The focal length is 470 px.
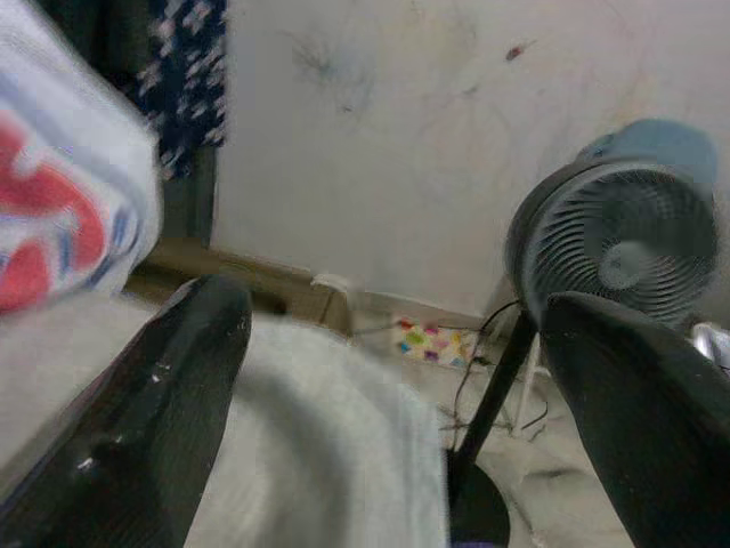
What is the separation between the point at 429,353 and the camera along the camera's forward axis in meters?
1.404

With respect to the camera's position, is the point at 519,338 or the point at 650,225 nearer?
the point at 650,225

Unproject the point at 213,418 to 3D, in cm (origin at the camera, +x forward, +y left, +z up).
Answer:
(8.2, 2.7, -2.5)

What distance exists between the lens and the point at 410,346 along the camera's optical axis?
4.632 ft

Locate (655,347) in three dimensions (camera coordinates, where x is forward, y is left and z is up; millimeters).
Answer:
(72, -45, -11)

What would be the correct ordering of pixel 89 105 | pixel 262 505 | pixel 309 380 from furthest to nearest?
pixel 89 105
pixel 309 380
pixel 262 505

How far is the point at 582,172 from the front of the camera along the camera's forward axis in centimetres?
56.3

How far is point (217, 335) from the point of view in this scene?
0.263 feet

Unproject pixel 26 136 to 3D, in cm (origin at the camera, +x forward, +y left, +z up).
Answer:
(18.3, 13.5, 5.5)

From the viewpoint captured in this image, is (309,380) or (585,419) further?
(309,380)

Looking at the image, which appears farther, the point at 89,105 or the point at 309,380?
the point at 89,105

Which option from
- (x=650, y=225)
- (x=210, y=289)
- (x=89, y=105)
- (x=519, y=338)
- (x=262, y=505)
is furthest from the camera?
(x=519, y=338)

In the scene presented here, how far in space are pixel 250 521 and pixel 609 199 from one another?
566mm

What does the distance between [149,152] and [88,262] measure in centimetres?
11.5

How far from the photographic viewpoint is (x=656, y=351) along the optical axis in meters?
0.071

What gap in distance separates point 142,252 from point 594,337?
0.250m

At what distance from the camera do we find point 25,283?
6.61 inches

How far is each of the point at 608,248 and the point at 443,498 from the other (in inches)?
18.90

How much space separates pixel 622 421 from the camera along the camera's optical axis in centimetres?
7.5

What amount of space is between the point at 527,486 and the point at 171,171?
3.340 ft

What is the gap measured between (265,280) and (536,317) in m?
0.422

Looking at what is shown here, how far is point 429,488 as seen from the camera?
208mm

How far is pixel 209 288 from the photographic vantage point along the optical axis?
0.294 ft
